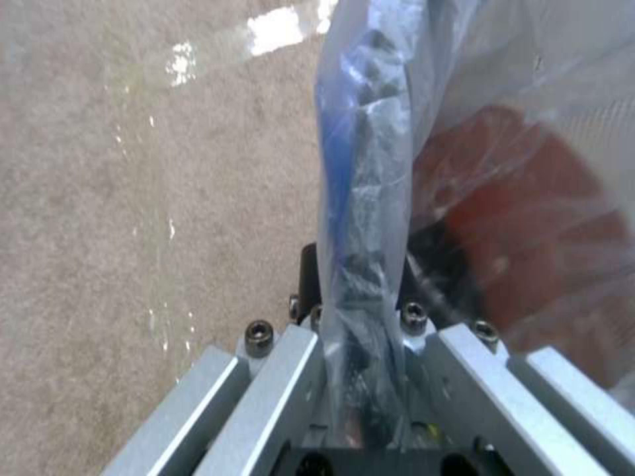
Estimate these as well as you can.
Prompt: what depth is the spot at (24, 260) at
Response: 12.9 in.

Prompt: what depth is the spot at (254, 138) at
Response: 14.8 in.

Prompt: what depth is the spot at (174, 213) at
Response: 13.8 in.

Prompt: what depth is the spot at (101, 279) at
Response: 13.0 in.

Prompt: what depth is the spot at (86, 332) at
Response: 12.5 in.

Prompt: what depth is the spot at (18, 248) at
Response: 13.0 in.

